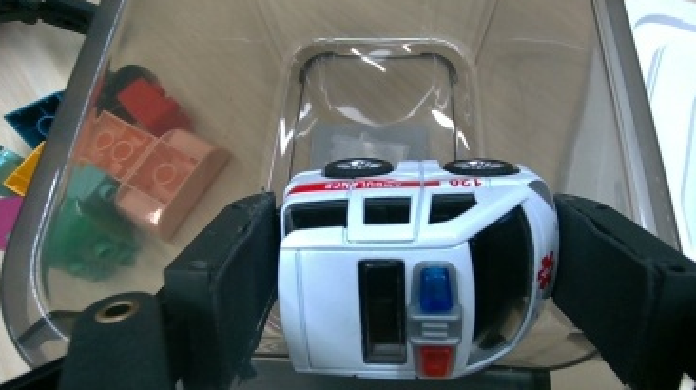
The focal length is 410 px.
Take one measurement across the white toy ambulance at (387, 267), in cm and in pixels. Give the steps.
Actual size ≈ 5.5 cm
Edge pixels: (280, 266), (554, 270)
Apparent size = √((554 - 280)² + (270 - 266)²) = 274 px
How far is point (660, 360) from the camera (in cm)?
6.6
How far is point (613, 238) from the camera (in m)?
0.074
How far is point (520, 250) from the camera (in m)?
0.081
